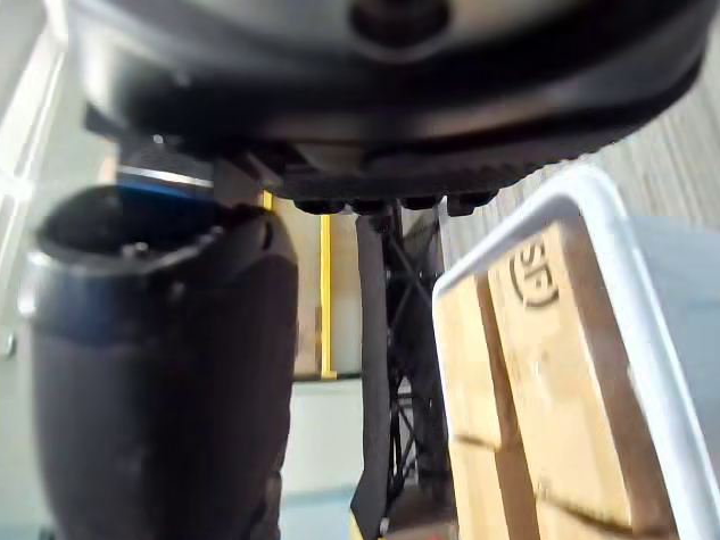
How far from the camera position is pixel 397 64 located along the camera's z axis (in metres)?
0.046

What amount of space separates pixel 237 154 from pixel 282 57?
1.8 cm

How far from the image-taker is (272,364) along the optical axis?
0.065 meters

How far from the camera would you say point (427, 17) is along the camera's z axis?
0.042 meters

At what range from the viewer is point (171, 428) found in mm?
49

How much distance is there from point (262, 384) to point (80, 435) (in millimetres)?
26

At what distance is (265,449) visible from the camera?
6.5 cm

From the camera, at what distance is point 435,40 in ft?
0.143

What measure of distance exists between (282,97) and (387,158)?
0.021 metres

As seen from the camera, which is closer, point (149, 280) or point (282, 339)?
point (149, 280)

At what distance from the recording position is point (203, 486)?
0.178ft

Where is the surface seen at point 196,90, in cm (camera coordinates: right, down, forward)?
(-2.2, -2.4, 4.8)

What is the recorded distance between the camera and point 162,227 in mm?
51

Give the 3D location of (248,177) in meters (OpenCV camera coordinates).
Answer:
(-0.020, -0.017, 0.064)

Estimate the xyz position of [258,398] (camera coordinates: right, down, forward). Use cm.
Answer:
(-1.8, 2.3, 6.2)

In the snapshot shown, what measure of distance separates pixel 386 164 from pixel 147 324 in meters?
0.046

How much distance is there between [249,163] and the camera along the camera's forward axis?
61 mm

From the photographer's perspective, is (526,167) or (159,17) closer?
(159,17)

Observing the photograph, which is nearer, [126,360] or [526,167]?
[126,360]
